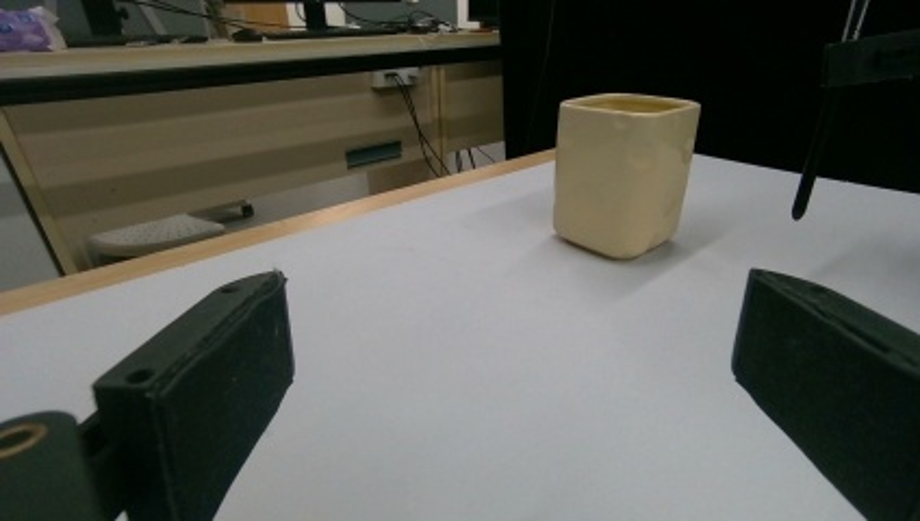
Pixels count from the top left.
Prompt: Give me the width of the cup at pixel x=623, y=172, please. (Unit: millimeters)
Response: 96

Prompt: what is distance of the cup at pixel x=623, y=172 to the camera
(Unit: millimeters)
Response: 323

